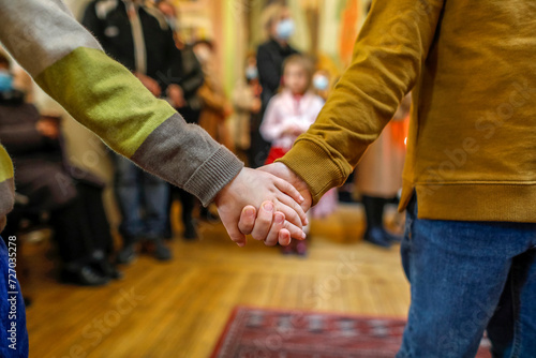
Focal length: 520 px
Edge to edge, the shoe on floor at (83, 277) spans 0.09m.
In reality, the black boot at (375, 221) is 0.10m wide.
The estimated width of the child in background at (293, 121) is 0.29m.
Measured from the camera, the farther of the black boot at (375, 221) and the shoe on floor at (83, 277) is the black boot.
